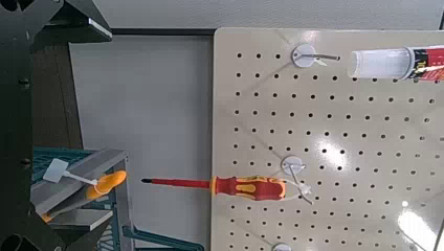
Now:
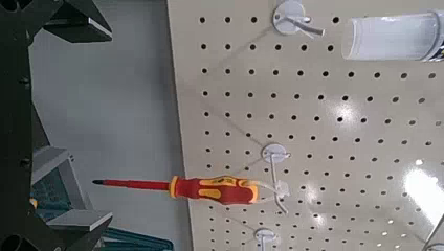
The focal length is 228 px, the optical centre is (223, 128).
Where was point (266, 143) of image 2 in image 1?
[285, 156]
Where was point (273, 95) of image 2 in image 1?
[292, 114]
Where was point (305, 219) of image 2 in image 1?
[319, 231]
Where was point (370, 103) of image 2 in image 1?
[368, 121]
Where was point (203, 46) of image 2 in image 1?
[238, 75]
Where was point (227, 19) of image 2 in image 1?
[258, 55]
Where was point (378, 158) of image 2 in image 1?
[379, 169]
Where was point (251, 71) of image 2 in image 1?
[275, 94]
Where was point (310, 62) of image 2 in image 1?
[320, 88]
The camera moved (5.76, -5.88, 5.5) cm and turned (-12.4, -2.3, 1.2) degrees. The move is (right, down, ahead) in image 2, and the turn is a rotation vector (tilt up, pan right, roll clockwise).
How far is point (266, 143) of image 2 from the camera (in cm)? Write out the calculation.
Same point in image 1: (285, 156)
Lens distortion: small
Corrected for the turn = (285, 156) rotated by (12.4, 2.3, -1.2) degrees = (295, 105)
Disparity in y = 105 - 143 = -38 px
Pixels from centre = 105 - 128 = -23 px
Depth = (focal length · move down - pixels from centre · move ahead) / disparity = (228 · (-5.88) - (-23) · 5.5) / (-38) = (-1340.64 - (-126.5)) / (-38) = -1214.14 / (-38) = 32.0 cm
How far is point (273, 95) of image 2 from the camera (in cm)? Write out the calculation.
Same point in image 1: (292, 114)
Lens distortion: small
Corrected for the turn = (292, 114) rotated by (12.4, 2.3, -1.2) degrees = (304, 61)
Disparity in y = 61 - 95 = -34 px
Pixels from centre = 61 - 128 = -67 px
Depth = (focal length · move down - pixels from centre · move ahead) / disparity = (228 · (-5.88) - (-67) · 5.5) / (-34) = (-1340.64 - (-368.5)) / (-34) = -972.14 / (-34) = 28.6 cm
